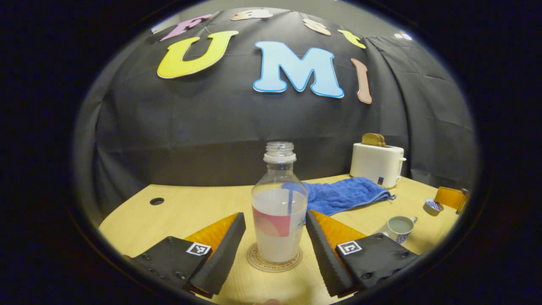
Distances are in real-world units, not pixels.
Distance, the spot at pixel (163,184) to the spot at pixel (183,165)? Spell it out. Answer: Sixteen centimetres
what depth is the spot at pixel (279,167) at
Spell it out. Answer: Twelve centimetres
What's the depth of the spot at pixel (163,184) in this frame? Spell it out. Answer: Forty-one centimetres
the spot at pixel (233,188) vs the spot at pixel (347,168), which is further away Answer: The spot at pixel (347,168)
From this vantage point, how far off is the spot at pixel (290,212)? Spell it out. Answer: Eleven centimetres
